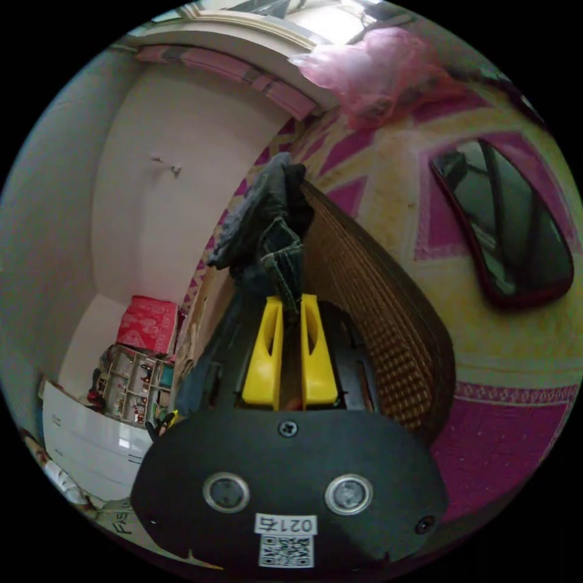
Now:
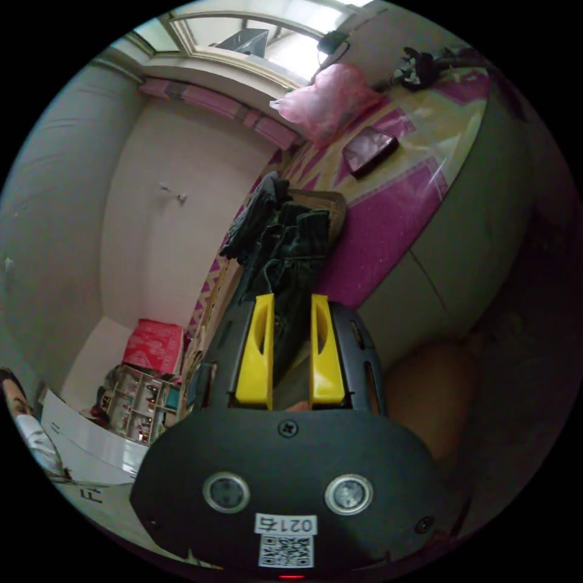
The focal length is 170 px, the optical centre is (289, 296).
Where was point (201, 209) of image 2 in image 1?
[197, 182]
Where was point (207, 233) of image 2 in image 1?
[203, 208]
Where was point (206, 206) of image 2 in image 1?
[203, 178]
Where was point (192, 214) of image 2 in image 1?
[187, 186]
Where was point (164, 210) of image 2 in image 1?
[156, 182]
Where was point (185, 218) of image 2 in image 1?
[180, 191]
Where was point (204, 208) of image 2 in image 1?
[201, 180]
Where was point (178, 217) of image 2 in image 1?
[172, 190]
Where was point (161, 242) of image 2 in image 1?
[153, 216]
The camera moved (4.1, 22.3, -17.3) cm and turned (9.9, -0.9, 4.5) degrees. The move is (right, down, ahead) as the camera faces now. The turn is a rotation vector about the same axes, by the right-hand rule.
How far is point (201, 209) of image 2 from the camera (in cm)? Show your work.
Match in image 1: (197, 182)
Lens distortion: too large to triangulate
Estimated depth ≈ 222.6 cm
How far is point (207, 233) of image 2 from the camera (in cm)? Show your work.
Match in image 1: (203, 208)
Lens distortion: too large to triangulate
Estimated depth ≈ 245.7 cm
